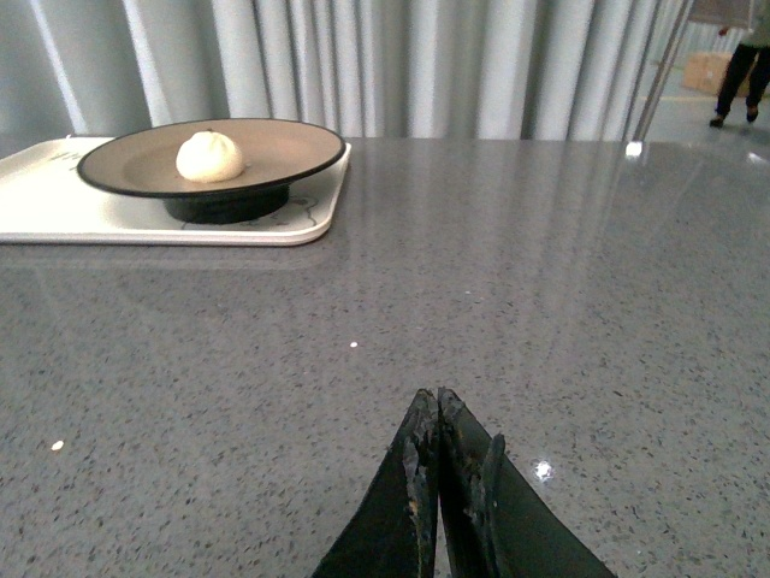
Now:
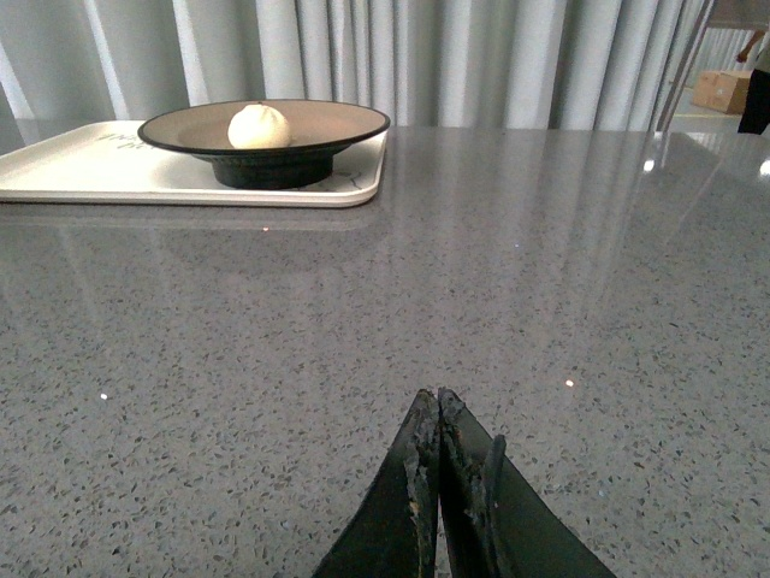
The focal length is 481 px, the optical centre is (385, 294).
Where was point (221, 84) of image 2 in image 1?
[182, 96]
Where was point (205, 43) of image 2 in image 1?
[162, 56]
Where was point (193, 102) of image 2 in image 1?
[153, 115]
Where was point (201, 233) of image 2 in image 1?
[142, 280]
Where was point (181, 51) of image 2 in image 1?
[138, 63]
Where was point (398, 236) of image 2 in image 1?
[348, 281]
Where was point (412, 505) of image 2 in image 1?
on the gripper
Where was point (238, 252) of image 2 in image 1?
[177, 305]
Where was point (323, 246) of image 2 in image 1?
[267, 295]
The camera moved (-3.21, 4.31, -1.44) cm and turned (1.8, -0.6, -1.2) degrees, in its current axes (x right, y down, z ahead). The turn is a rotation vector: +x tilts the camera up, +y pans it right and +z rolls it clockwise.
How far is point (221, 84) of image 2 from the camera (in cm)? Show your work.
Match in image 1: (182, 96)
Lens distortion: small
Corrected for the turn = (182, 96) rotated by (-1.8, 0.6, 1.2) degrees = (194, 110)
Disparity in x = 194 - 221 = -27 px
Pixels from centre = 194 - 385 = -191 px
Depth = (focal length * move right - pixels from centre * move ahead) / disparity = (481 * (-3.21) - (-191) * (-1.44)) / (-27) = (-1544.01 - 275.04) / (-27) = -1819.05 / (-27) = 67.4 cm
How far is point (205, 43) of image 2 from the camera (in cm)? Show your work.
Match in image 1: (162, 56)
Lens distortion: small
Corrected for the turn = (162, 56) rotated by (-1.8, 0.6, 1.2) degrees = (176, 71)
Disparity in x = 176 - 205 = -29 px
Pixels from centre = 176 - 385 = -209 px
Depth = (focal length * move right - pixels from centre * move ahead) / disparity = (481 * (-3.21) - (-209) * (-1.44)) / (-29) = (-1544.01 - 300.96) / (-29) = -1844.97 / (-29) = 63.6 cm
